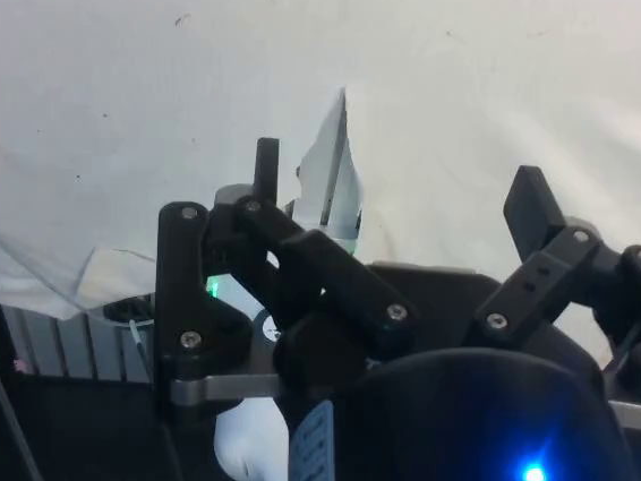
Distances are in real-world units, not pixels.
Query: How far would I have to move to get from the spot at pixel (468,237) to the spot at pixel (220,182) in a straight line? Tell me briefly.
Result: Roughly 275 millimetres.
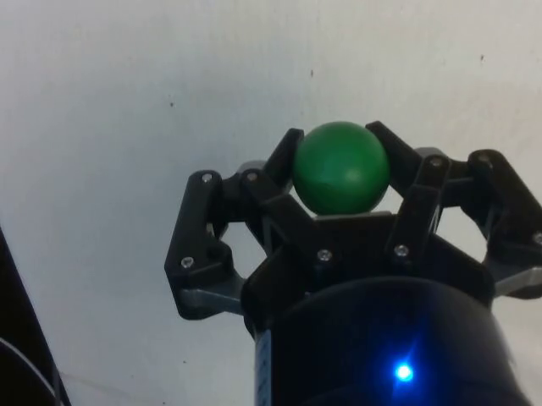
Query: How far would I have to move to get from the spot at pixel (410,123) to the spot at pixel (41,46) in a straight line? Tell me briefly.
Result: Roughly 294 millimetres.
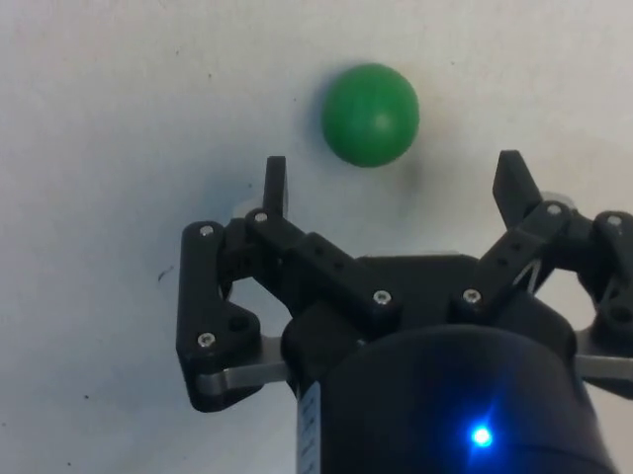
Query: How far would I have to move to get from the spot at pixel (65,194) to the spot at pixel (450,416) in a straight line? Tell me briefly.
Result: Roughly 267 millimetres.
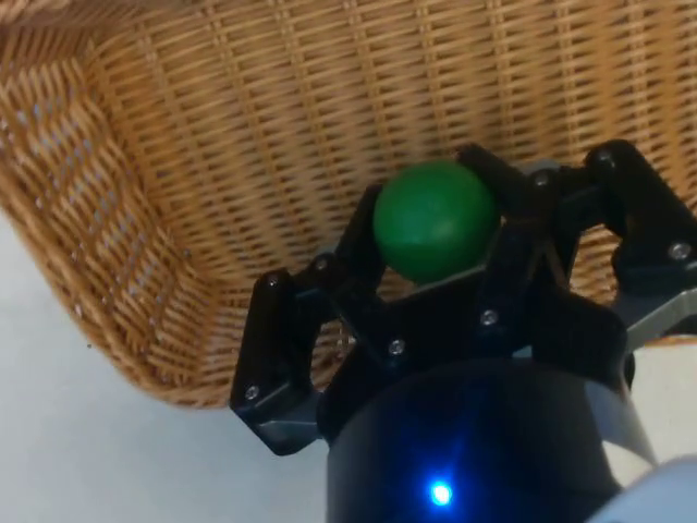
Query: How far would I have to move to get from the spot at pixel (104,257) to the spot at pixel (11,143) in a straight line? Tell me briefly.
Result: Roughly 59 millimetres.
